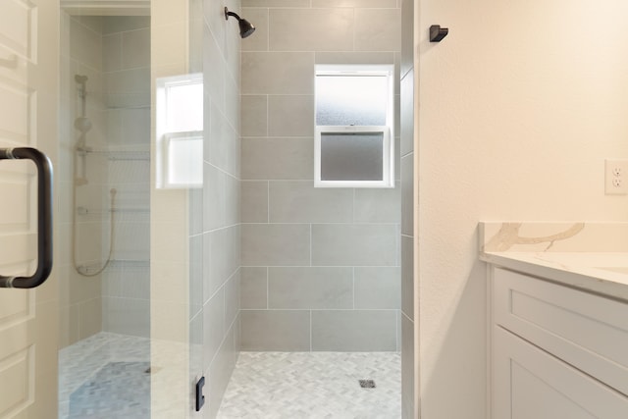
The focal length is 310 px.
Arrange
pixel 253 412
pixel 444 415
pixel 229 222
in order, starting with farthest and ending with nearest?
pixel 229 222 → pixel 253 412 → pixel 444 415

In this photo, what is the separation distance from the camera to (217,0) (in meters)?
1.68

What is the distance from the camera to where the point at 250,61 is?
243 centimetres

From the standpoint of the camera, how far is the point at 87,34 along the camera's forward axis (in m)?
0.74

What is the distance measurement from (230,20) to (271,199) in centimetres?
125

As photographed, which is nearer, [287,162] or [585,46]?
[585,46]

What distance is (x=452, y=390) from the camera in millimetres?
1058

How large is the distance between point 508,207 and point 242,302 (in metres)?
1.98

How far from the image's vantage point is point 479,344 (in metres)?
1.07

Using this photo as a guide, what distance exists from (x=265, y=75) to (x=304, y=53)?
351 millimetres

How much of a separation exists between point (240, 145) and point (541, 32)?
1.93m

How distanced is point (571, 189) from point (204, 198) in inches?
57.0

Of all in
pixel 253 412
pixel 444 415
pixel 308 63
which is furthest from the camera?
pixel 308 63

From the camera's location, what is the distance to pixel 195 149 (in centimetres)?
130

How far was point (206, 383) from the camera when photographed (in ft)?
4.86

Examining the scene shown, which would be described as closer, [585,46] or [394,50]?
[585,46]

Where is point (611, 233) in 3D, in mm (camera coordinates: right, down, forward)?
(1004, 79, 1051)

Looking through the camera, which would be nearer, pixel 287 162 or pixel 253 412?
pixel 253 412

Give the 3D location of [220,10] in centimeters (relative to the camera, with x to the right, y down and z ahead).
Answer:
(-52, -110, 172)

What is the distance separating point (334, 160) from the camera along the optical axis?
2.57 m

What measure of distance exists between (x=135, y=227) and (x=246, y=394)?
141cm

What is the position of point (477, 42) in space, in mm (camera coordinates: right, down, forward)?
(563, -575, 1074)

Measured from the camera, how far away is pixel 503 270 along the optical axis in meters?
0.98
